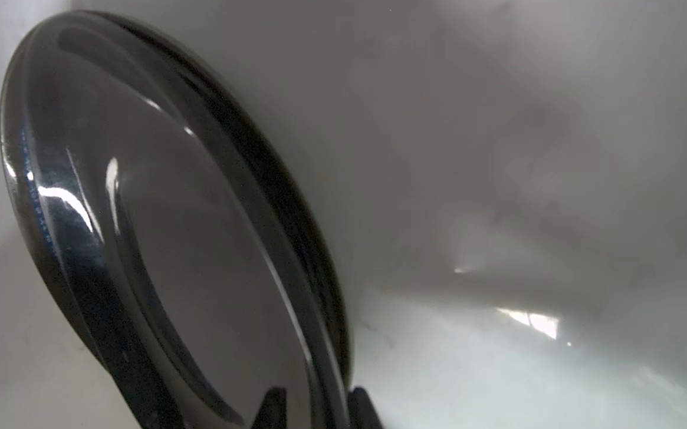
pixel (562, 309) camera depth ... 9.3cm
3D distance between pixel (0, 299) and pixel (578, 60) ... 23.2cm
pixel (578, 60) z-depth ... 6.9cm
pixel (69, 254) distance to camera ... 15.5cm
